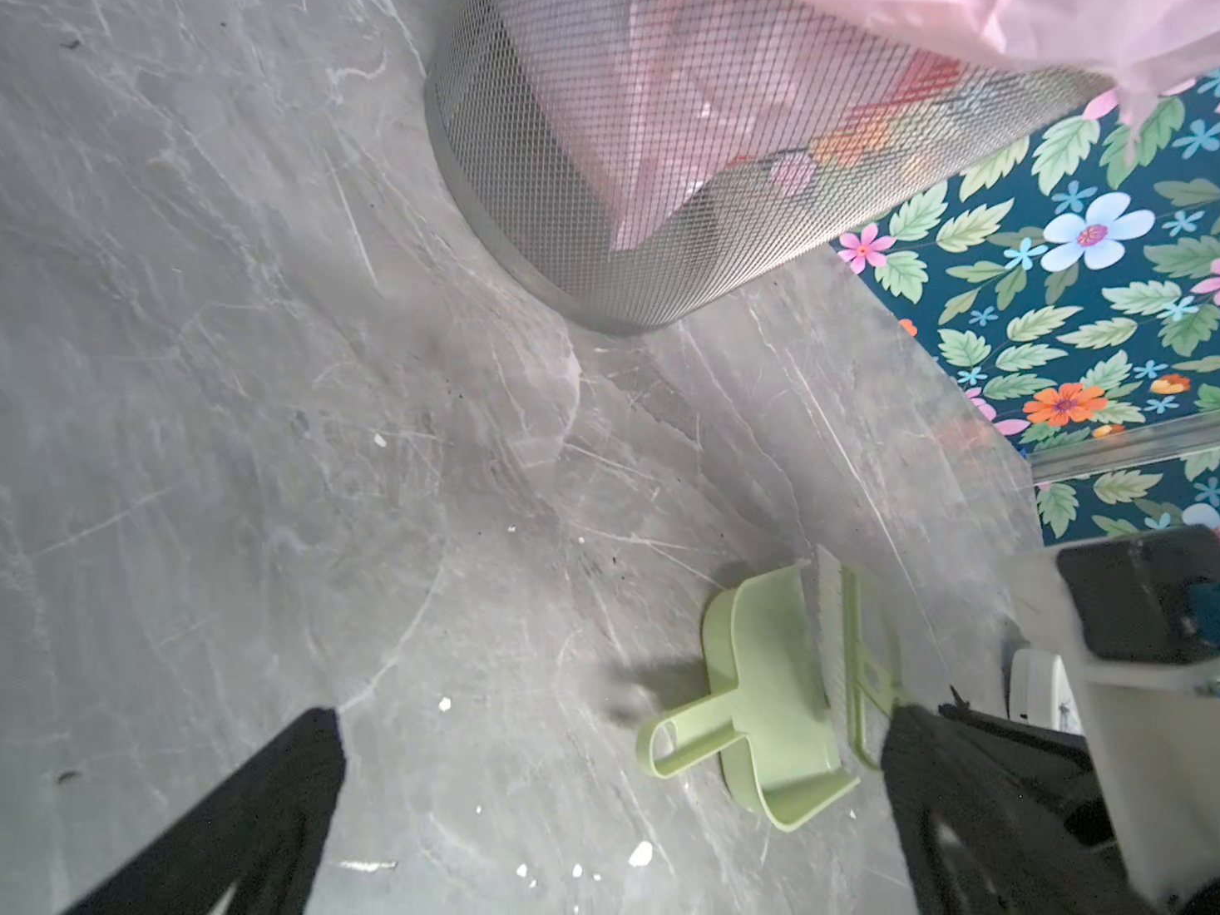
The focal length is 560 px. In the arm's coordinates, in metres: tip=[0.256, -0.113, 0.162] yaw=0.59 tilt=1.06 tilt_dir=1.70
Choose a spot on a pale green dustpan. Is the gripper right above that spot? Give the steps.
Pale green dustpan: at (759, 722)
Spot straight below the gripper: (345, 722)
Error right in the picture ~ 0.216 m
Error up in the picture ~ -0.006 m
Picture right, in the arm's axes = (cos(yaw), sin(yaw)) = (cos(0.59), sin(0.59)) = (0.831, 0.556)
Picture up, in the arm's axes = (-sin(yaw), cos(yaw)) = (-0.556, 0.831)
Move = error right * picture right + error up * picture up = 0.216 * (0.831, 0.556) + (-0.006) * (-0.556, 0.831) = (0.183, 0.115) m
New position = tip + move = (0.256, -0.113) + (0.183, 0.115) = (0.439, 0.002) m
Distance to move = sqrt(0.183**2 + 0.115**2) = 0.216 m
Lined up (within 0.02 m)? 0.216 >= 0.02, so no
